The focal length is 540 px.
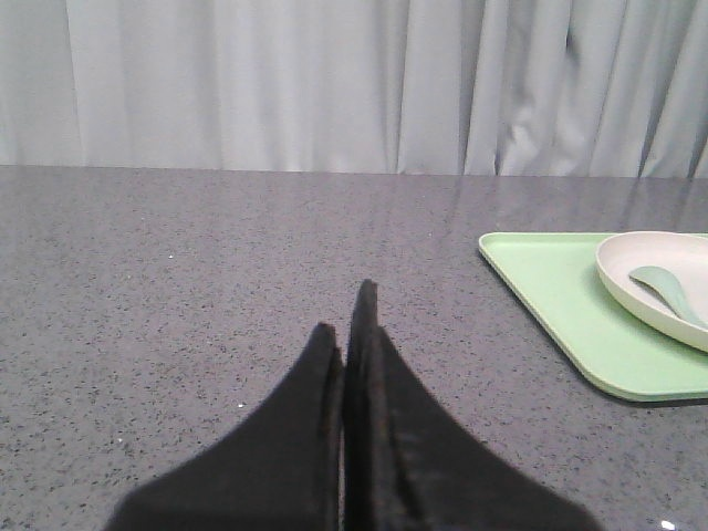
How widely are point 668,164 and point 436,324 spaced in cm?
68.0

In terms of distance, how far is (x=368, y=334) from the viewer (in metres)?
0.112

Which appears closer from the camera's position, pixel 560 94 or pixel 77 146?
pixel 77 146

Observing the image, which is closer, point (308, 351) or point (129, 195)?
point (308, 351)

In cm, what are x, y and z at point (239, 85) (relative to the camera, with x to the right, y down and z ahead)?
(-15.8, -21.2, 74.5)

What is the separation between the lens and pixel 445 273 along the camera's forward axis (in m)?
0.536

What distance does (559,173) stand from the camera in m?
0.887

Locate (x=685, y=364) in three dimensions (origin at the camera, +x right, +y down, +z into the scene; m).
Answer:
(0.257, 0.096, 0.426)

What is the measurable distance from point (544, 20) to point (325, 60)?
316 millimetres

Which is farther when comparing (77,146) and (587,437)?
(77,146)

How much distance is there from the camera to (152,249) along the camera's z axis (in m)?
0.543

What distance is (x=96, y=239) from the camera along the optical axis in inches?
21.82

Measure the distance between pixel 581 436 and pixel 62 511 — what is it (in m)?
0.299

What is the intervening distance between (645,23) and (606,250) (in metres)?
0.440

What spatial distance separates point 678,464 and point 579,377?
0.084m

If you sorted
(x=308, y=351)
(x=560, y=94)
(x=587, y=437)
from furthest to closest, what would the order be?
(x=560, y=94), (x=587, y=437), (x=308, y=351)

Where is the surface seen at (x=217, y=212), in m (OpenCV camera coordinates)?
(-0.163, -0.033, 0.641)

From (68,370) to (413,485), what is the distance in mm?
370

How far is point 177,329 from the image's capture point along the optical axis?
420 millimetres

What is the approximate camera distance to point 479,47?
77.8 centimetres

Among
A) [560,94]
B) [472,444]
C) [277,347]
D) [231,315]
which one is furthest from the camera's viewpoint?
[560,94]

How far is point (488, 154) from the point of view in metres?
0.850

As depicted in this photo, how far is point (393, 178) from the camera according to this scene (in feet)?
2.665
